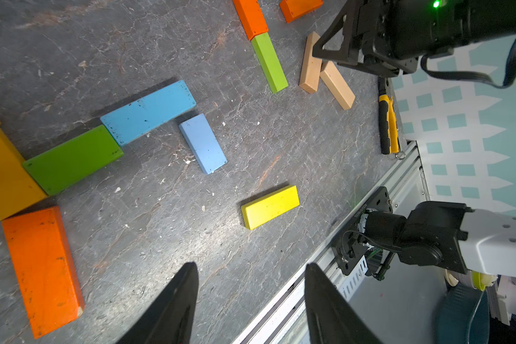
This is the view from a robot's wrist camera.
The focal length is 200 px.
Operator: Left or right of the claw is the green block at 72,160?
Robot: Left
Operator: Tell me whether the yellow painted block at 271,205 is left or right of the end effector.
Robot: Right
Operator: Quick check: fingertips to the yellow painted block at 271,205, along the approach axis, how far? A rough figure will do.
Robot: 6 inches
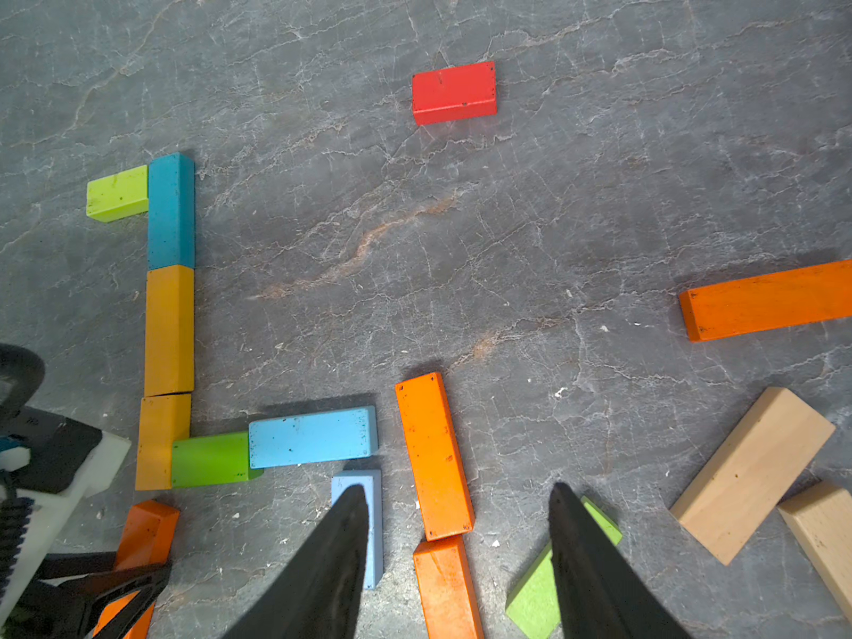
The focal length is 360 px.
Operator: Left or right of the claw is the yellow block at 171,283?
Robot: Left
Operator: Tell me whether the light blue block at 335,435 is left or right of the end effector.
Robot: Left
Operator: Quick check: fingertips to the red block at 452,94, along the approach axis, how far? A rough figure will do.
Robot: 9 inches
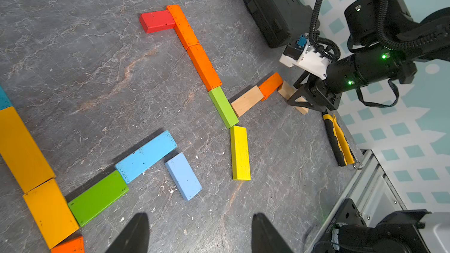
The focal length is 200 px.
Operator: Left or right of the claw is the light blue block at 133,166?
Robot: Left
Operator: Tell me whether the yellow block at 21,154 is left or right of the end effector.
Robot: Left
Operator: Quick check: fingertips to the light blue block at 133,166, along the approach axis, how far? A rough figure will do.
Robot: 6 inches
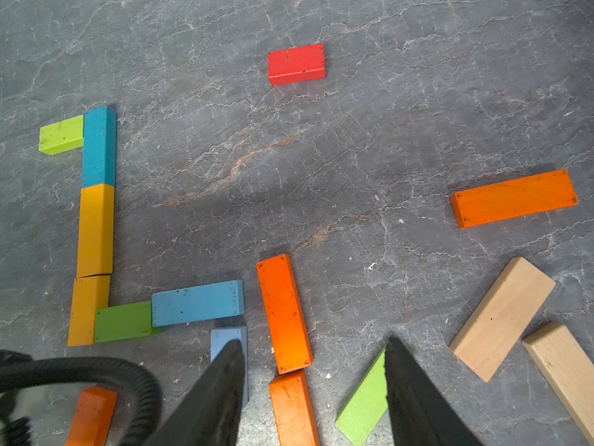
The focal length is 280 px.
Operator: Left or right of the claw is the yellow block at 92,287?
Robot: Left
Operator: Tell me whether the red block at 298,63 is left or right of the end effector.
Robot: Left
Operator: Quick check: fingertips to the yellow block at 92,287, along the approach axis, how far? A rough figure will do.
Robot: 6 inches
